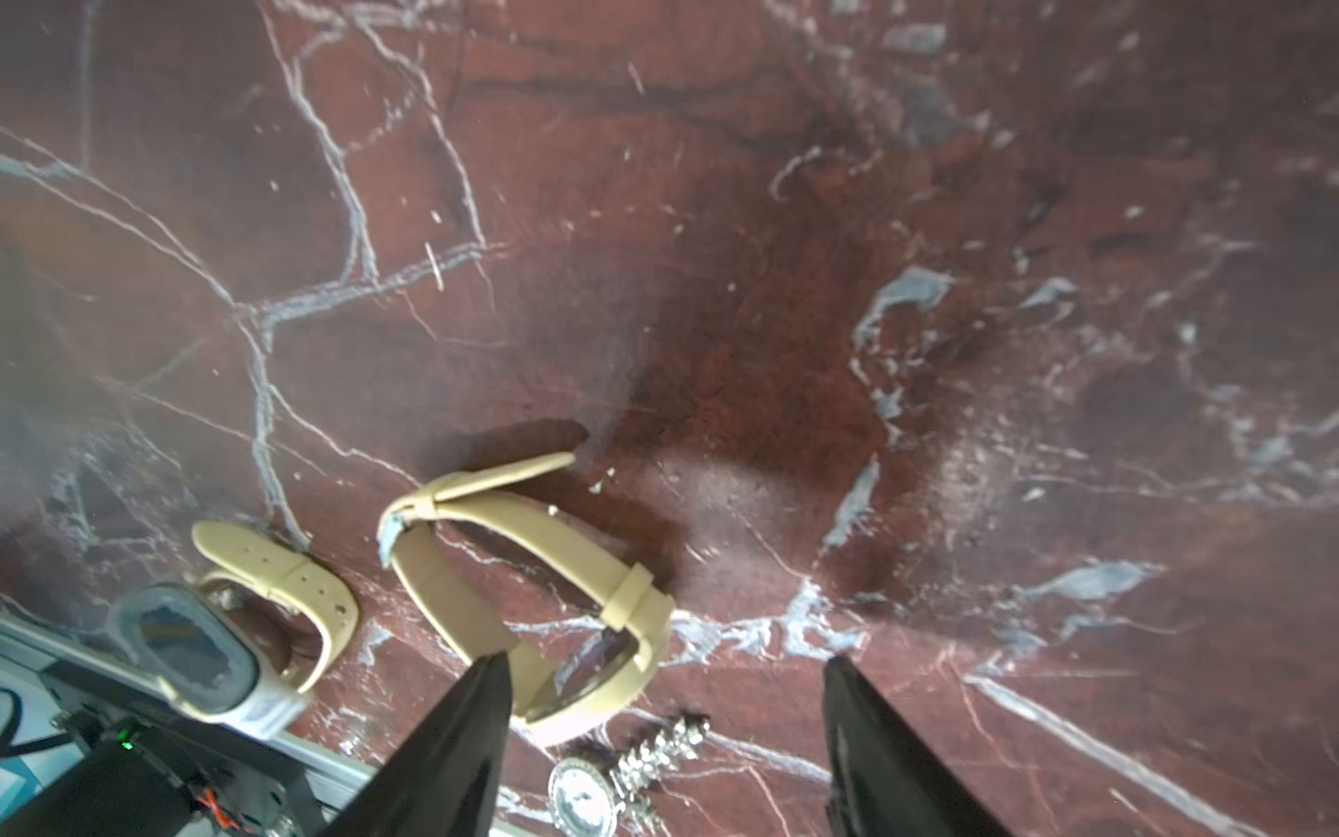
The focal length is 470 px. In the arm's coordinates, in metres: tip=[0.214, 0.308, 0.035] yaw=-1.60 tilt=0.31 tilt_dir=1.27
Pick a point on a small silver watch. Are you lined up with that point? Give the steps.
Small silver watch: at (584, 796)
Where the gripper would land: (666, 661)
Offset right in the picture ~ -0.033 m
Offset up in the picture ~ -0.086 m
Picture right, in the arm's axes = (cos(yaw), sin(yaw)) = (cos(-1.60), sin(-1.60)) = (-0.029, -1.000)
Picture up, in the arm's axes = (-sin(yaw), cos(yaw)) = (1.000, -0.029)
Move = offset right * picture right + offset up * picture up = -0.033 * (-0.029, -1.000) + (-0.086) * (1.000, -0.029) = (-0.085, 0.035) m
Goal = tip + move = (0.214, 0.308) + (-0.085, 0.035) = (0.129, 0.343) m
Distance to move = sqrt((-0.085)**2 + 0.035**2) = 0.092 m
Lined up (within 0.02 m)? 0.092 >= 0.02, so no
